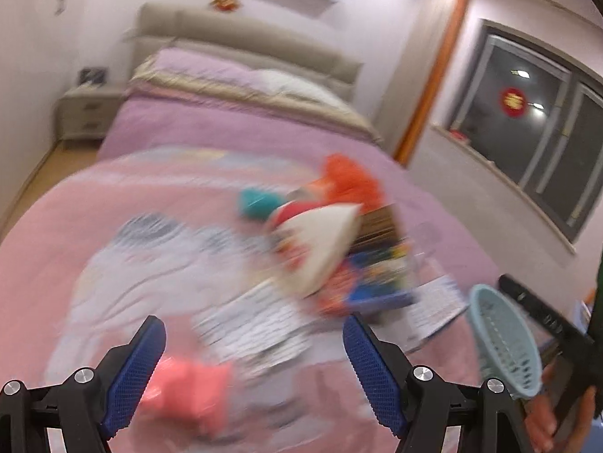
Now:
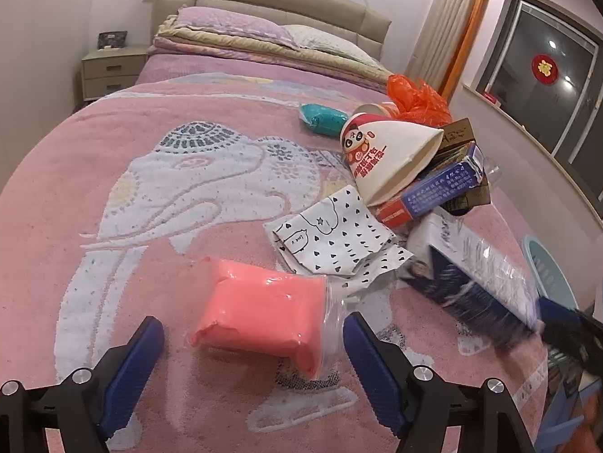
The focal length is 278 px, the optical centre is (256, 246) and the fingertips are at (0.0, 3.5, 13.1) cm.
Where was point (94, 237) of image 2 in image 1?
[63, 326]
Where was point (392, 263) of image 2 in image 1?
[291, 352]
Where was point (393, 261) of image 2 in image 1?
[292, 351]
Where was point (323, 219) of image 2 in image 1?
[239, 313]
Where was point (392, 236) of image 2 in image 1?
[299, 326]
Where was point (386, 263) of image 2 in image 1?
[286, 352]
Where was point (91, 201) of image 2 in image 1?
[60, 293]
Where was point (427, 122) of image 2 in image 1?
[355, 207]
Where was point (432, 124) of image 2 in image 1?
[360, 209]
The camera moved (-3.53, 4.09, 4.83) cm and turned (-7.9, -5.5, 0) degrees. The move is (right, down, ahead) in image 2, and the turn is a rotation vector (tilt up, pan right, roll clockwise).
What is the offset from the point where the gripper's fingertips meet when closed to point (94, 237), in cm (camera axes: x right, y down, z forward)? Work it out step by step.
Same point in image 1: (63, 326)
Lens distortion: too large to triangulate
Estimated depth ≈ 14.3 cm
Right of the camera ≈ -9.5 cm
Down from the camera ≈ -0.5 cm
From the fingertips = (right, down, depth) − fingertips = (-9.5, -0.5, 14.3) − (0.0, 3.5, 13.1) = (-9.5, -4.0, 1.2) cm
Would closing now pinch that exact spot? no
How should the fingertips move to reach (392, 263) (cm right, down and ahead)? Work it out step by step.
Same point in image 1: (291, 352)
Lens distortion: too large to triangulate
Estimated depth ≈ 14.7 cm
Right of the camera ≈ 7.9 cm
Down from the camera ≈ 1.0 cm
From the fingertips = (right, down, depth) − fingertips = (7.9, 1.0, 14.7) − (0.0, 3.5, 13.1) = (7.9, -2.5, 1.6) cm
Would closing now pinch that exact spot? no
